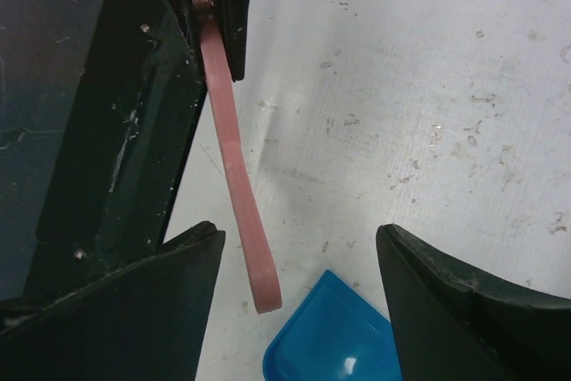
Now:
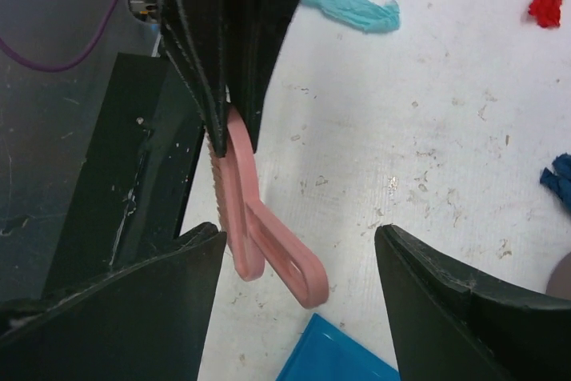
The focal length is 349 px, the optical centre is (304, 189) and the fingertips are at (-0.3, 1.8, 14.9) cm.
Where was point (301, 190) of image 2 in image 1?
[326, 129]
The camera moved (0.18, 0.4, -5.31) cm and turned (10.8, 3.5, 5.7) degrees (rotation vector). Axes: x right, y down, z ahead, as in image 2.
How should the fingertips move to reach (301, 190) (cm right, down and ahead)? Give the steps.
In image 1: (326, 129)
Lens distortion: small
Corrected for the turn = (326, 129) rotated by (-10.8, -3.5, -5.7) degrees = (302, 195)
Disparity in y = 195 - 190 = 5 px, too small to triangulate
Estimated depth: about 39.3 cm
Right of the camera = (x - centre x) * depth / focal length = (301 - 304) * 39.3 / 349 = -0.3 cm
Down from the camera = (y - centre y) * depth / focal length = (190 - 189) * 39.3 / 349 = 0.1 cm
Offset = (right, down, depth) - fingertips = (-0.3, 0.1, 39.3) - (-0.3, 1.8, 14.9) = (0.0, -1.7, 24.4) cm
Is that point where the fingertips would close? no
